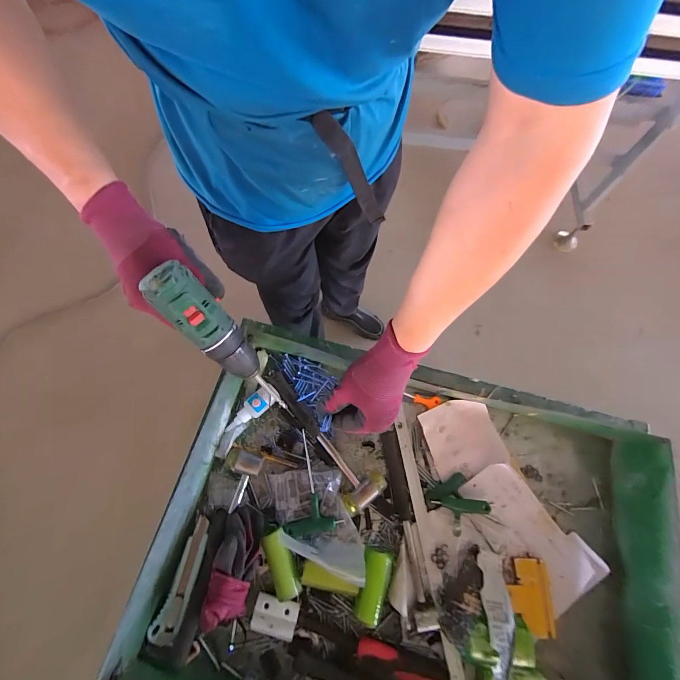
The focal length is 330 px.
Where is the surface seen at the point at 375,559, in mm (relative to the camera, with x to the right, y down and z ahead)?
(52, 316, 479)

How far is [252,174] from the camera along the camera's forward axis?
434 millimetres

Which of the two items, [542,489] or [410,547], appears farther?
[542,489]

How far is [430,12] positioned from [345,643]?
0.71m

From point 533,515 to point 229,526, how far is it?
0.47 metres

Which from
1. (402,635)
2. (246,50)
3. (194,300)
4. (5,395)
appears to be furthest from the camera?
(5,395)

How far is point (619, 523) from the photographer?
20.93 inches

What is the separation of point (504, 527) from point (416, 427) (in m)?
0.20

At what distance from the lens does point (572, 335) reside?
1.07 metres

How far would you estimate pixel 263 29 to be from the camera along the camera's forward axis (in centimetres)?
22.6

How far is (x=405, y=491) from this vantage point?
0.54m

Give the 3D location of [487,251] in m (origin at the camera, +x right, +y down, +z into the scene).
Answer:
(0.127, -0.076, 0.287)

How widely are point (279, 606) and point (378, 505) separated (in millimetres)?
196

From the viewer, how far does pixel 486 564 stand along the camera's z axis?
0.49 meters

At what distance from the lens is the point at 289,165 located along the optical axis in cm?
41.9

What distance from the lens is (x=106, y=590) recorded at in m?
0.91

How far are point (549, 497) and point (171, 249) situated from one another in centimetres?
65.9

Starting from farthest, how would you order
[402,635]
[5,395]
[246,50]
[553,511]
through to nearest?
[5,395], [553,511], [402,635], [246,50]

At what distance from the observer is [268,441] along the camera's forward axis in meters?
0.56

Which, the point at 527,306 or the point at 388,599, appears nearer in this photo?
the point at 388,599

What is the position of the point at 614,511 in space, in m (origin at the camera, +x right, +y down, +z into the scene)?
(0.449, 0.280, 0.544)

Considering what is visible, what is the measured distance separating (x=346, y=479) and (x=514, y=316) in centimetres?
91.9

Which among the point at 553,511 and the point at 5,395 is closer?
the point at 553,511
